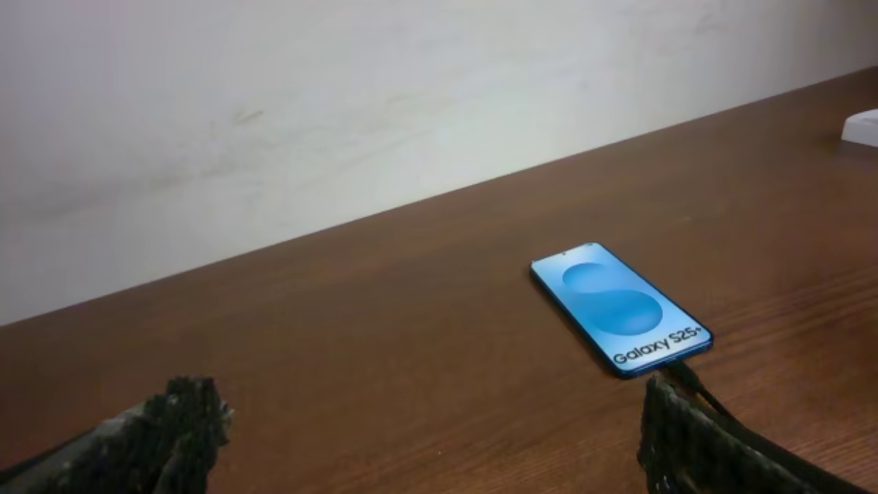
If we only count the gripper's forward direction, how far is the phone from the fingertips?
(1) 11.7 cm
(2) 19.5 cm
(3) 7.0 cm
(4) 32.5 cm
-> (2) 19.5 cm
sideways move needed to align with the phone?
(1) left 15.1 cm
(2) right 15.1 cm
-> (2) right 15.1 cm
